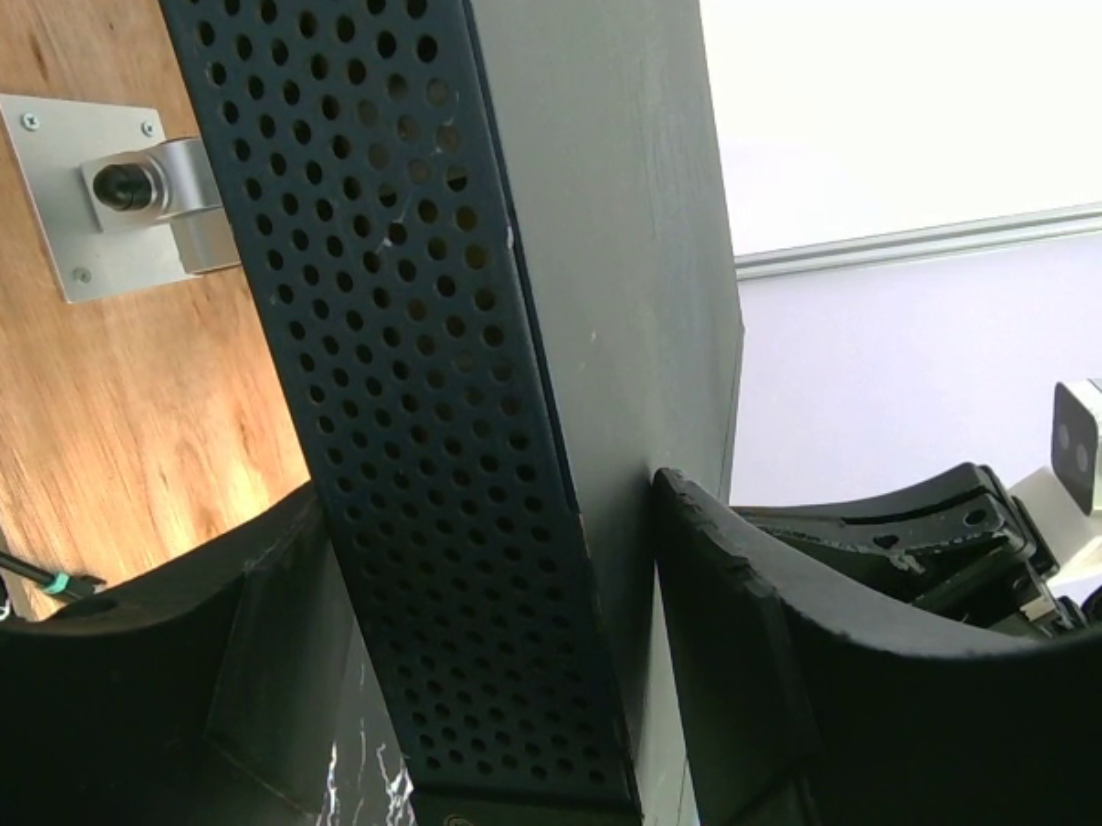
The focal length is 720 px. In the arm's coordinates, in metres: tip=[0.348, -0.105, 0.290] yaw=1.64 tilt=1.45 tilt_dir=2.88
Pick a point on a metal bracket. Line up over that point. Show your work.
Metal bracket: at (112, 245)
Spot straight below the gripper: (510, 486)
Offset right in the picture ≈ 0.096 m (as if seen from straight overhead; perspective puts the point's pixel left of the landing spot)
Offset up in the picture ≈ 0.171 m
Picture right, in the arm's axes = (cos(yaw), sin(yaw)) = (cos(1.64), sin(1.64)) = (-0.069, 0.998)
Picture up, in the arm's axes = (-sin(yaw), cos(yaw)) = (-0.998, -0.069)
Move = offset right × picture right + offset up × picture up = 0.096 × (-0.069, 0.998) + 0.171 × (-0.998, -0.069) = (-0.177, 0.084) m
New position = tip + move = (0.348, -0.105) + (-0.177, 0.084) = (0.171, -0.021) m
Length of the move = √((-0.177)² + 0.084²) = 0.196 m
Lined up already (within 0.02 m)? 0.196 ≥ 0.02, so no
